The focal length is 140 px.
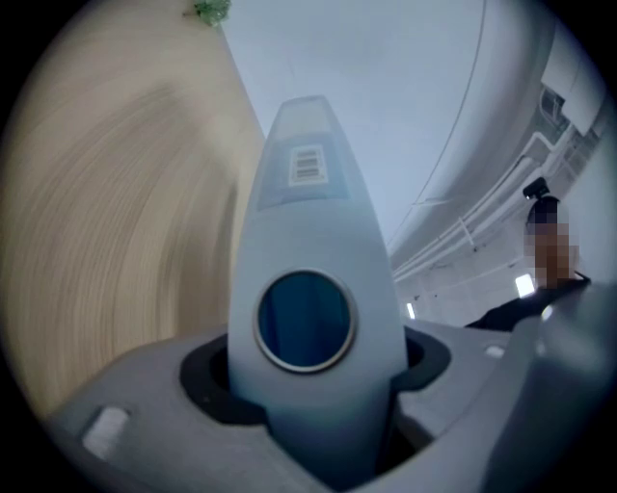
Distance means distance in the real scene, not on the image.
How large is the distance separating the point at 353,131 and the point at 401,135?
40.2 cm

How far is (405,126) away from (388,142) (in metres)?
0.176

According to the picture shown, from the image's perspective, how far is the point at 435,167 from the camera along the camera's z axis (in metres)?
1.112

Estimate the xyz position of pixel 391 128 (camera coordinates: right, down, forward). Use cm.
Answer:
(55.1, -82.3, 78.4)

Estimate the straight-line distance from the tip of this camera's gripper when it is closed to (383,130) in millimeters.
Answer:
1197

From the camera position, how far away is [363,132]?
80.7 centimetres

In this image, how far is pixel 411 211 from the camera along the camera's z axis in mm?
1763

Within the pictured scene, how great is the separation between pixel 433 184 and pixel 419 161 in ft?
1.649

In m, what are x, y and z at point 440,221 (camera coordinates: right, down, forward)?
(2.401, -0.446, 2.231)

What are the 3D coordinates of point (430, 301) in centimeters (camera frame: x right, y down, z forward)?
(375.8, 182.0, 376.0)

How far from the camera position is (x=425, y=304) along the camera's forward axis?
3.882 metres

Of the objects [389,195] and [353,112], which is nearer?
[353,112]

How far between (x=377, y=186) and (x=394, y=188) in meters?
0.233

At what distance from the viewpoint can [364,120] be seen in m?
0.730

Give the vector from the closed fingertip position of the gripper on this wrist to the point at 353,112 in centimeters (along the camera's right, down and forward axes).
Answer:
(23.2, -85.5, 56.5)

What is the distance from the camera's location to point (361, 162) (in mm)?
1034

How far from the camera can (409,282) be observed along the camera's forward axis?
4.441 metres

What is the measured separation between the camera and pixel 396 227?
2176 mm

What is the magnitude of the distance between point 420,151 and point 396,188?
17.95 inches

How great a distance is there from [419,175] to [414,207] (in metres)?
0.567

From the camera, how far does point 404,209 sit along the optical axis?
1742 millimetres
